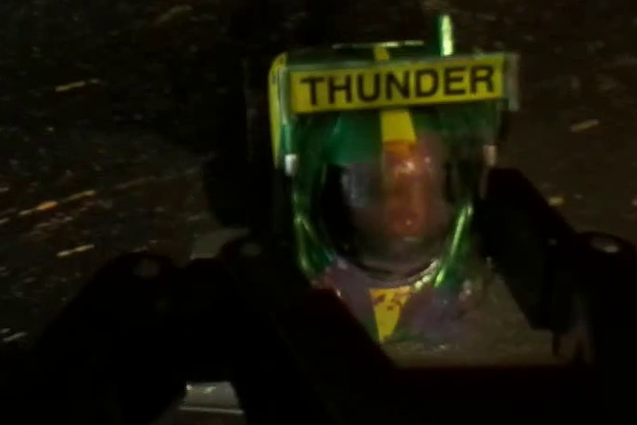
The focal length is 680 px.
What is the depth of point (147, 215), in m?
0.205
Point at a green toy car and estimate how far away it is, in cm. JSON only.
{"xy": [386, 109], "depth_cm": 15.4}
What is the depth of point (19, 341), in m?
0.208
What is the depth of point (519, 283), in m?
0.146
